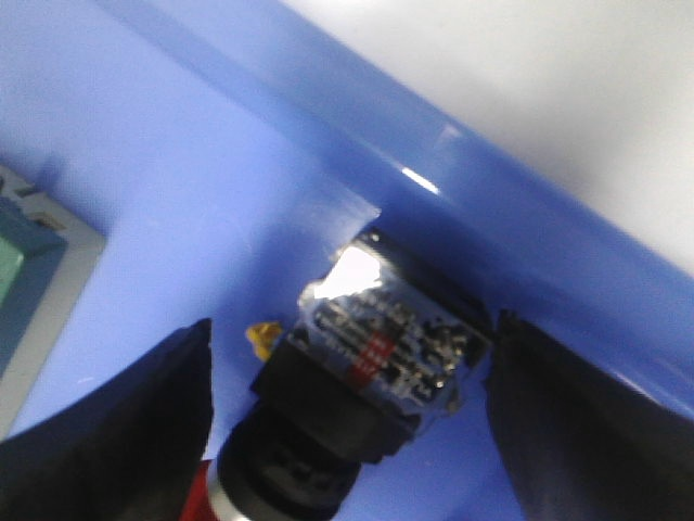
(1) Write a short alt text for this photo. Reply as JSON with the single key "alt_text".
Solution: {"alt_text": "Blurry close-up of a gripper's dark fingers on either side of a black object with a shiny patterned part, over a blue surface with a raised edge."}
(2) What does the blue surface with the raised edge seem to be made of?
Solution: Smooth plastic
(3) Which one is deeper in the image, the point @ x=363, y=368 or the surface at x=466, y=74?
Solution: The surface at x=466, y=74.
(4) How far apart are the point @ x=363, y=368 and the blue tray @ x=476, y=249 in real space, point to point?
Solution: 3.3 centimeters.
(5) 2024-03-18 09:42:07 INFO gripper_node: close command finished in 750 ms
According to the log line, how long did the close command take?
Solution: 750 ms
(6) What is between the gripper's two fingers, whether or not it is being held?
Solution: A black object with a shiny, patterned part
